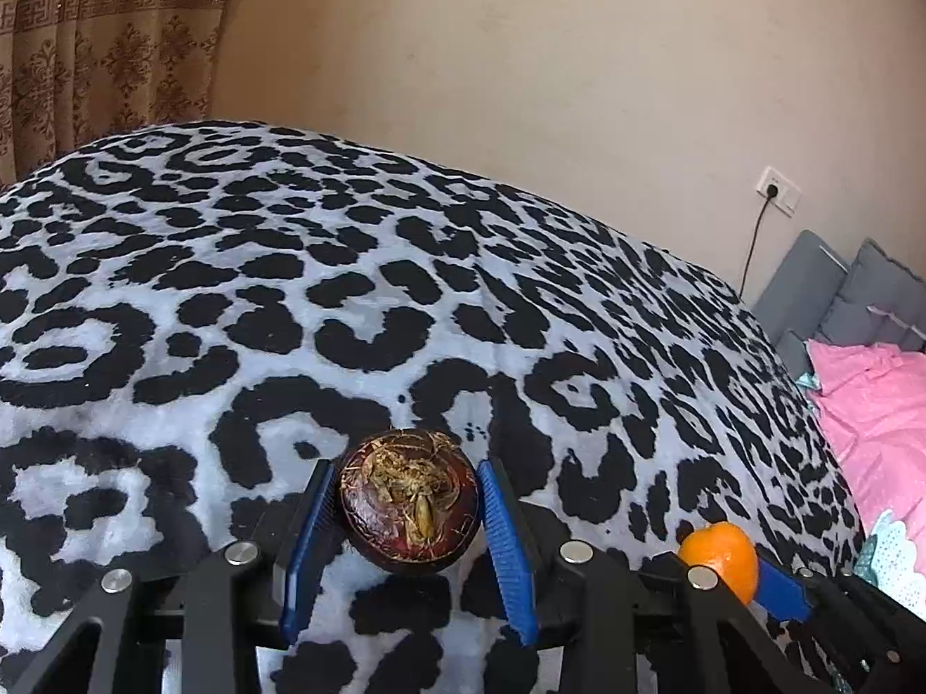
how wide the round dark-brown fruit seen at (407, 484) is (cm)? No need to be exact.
4 cm

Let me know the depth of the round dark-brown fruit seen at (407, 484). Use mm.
106 mm

